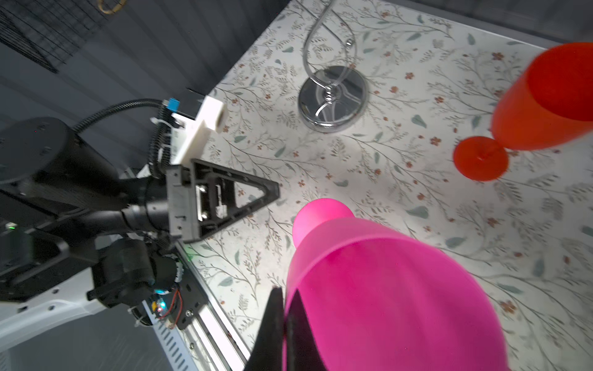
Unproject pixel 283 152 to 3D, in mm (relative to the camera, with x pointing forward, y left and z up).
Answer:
(449, 5, 57)

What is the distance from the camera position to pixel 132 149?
55.1 centimetres

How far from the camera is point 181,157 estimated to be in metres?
0.22

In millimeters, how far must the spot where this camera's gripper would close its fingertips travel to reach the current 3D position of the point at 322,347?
45

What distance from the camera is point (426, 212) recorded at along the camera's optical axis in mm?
339

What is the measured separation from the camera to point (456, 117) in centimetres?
37.1

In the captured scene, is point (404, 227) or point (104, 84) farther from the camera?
point (104, 84)

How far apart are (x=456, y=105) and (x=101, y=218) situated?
54.5cm

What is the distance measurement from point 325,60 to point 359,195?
0.32 metres

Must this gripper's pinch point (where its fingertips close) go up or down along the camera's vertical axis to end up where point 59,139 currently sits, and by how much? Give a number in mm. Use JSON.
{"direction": "up", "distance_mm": 79}

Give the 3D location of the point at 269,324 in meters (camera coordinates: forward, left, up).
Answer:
(0.071, 0.005, -0.046)

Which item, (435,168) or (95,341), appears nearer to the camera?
(435,168)

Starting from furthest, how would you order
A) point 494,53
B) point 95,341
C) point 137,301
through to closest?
1. point 95,341
2. point 494,53
3. point 137,301

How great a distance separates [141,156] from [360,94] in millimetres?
584

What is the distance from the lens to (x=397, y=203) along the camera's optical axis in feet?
1.17

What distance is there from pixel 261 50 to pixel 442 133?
466mm

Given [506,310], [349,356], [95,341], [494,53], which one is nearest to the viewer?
[349,356]

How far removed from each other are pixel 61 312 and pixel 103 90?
39.4cm

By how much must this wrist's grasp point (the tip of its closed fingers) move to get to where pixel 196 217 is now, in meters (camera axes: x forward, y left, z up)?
(0.073, 0.070, 0.023)

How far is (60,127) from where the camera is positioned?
0.522ft

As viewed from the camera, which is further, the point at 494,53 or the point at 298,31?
the point at 298,31

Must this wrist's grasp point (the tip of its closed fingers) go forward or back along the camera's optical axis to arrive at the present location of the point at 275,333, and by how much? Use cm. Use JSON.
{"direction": "back", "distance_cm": 2.7}

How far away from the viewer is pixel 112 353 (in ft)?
1.36

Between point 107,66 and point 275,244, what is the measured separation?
0.48 meters

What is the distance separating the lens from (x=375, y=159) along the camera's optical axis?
389 mm

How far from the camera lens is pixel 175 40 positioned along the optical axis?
0.48 metres

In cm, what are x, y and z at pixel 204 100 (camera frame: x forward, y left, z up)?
(22.3, 8.7, 8.1)
